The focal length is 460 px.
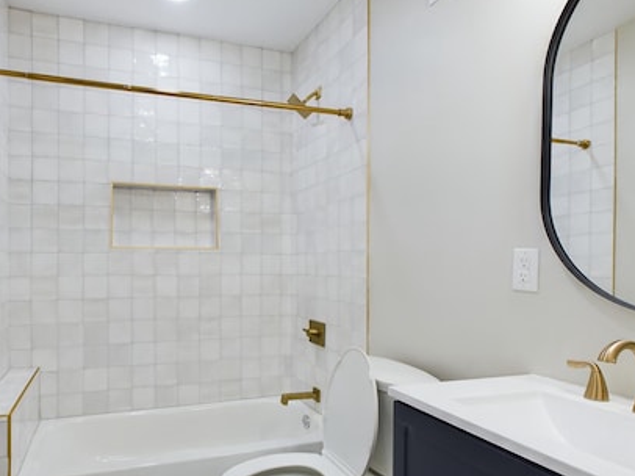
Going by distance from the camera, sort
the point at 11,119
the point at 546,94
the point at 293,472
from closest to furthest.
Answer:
the point at 546,94 → the point at 293,472 → the point at 11,119

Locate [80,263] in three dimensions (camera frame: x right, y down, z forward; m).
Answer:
(-1.33, 0.14, 2.43)

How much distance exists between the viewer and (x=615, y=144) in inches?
50.7

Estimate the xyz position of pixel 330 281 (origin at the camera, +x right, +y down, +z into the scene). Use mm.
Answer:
(59, 237, 2531)

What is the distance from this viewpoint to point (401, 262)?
199 centimetres

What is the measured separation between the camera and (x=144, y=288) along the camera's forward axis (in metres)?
2.58

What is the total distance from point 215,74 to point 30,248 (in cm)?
149

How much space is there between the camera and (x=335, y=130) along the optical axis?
8.27ft

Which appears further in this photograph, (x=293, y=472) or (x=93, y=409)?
(x=93, y=409)

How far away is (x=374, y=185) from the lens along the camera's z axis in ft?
7.16

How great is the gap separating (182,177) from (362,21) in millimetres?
1271

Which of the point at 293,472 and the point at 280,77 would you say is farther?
the point at 280,77

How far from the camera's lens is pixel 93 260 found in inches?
97.1

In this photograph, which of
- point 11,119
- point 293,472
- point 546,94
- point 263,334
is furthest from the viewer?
point 263,334

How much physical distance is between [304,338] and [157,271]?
960 millimetres

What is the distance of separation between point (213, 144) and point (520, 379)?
6.90ft

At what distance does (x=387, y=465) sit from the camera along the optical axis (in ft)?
5.47

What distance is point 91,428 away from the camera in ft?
7.64

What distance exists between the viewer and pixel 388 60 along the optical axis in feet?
6.96

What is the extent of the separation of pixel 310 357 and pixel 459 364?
114 cm

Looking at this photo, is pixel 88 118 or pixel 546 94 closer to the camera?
pixel 546 94

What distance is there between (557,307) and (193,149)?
2090mm

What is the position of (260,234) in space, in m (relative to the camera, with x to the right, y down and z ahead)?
(-0.37, -0.02, 2.91)
